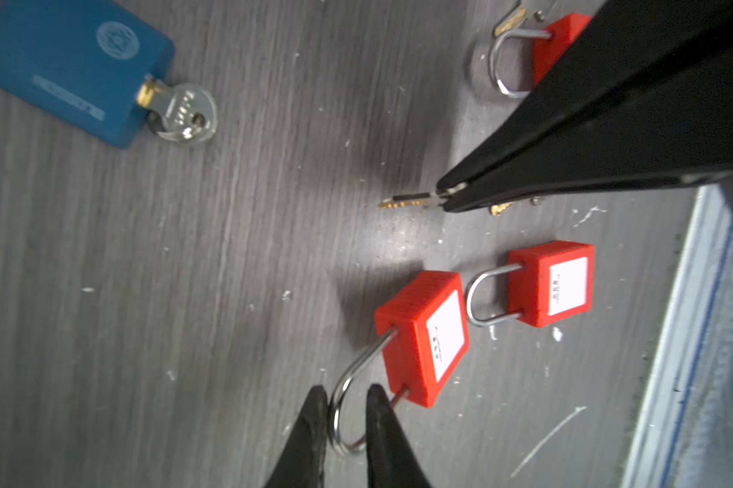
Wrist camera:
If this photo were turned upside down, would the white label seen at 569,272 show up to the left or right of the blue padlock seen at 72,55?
Left.
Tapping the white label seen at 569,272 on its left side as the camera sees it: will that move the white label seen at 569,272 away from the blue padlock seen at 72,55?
Yes.
